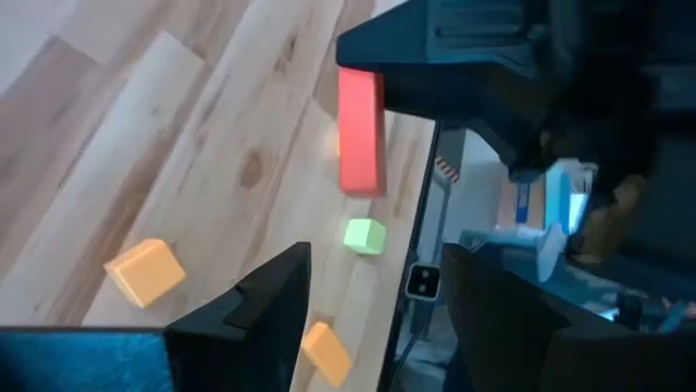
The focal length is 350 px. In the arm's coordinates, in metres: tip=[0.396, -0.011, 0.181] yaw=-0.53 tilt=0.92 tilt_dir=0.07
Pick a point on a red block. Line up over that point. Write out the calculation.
Red block: at (361, 85)
Spot straight below the gripper: (173, 251)
Gap right in the image ≈ 0.010 m
Gap up in the image ≈ 0.066 m
Image right, in the arm's axes = (cos(yaw), sin(yaw)) = (cos(-0.53), sin(-0.53)) = (0.863, -0.506)
Image up, in the arm's axes = (-sin(yaw), cos(yaw)) = (0.506, 0.863)
Move = gap right * image right + gap up * image up = 0.010 * (0.863, -0.506) + 0.066 * (0.506, 0.863) = (0.042, 0.052) m
Target = tip + move = (0.396, -0.011) + (0.042, 0.052) = (0.438, 0.041) m
Distance to move = sqrt(0.042^2 + 0.052^2) = 0.067 m
Lined up before moving (within 0.02 m)? 0.067 >= 0.02, so no
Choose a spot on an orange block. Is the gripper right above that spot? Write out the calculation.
Orange block: at (146, 272)
Spot straight below the gripper: (173, 251)
Gap right in the image ≈ -0.015 m
Gap up in the image ≈ -0.012 m
Image right, in the arm's axes = (cos(yaw), sin(yaw)) = (cos(-0.53), sin(-0.53)) = (0.863, -0.506)
Image up, in the arm's axes = (-sin(yaw), cos(yaw)) = (0.506, 0.863)
Move = gap right * image right + gap up * image up = -0.015 * (0.863, -0.506) + (-0.012) * (0.506, 0.863) = (-0.019, -0.003) m
Target = tip + move = (0.396, -0.011) + (-0.019, -0.003) = (0.377, -0.014) m
Distance to move = sqrt((-0.019)^2 + (-0.003)^2) = 0.019 m
Lined up (within 0.02 m)? 0.019 < 0.02, so yes
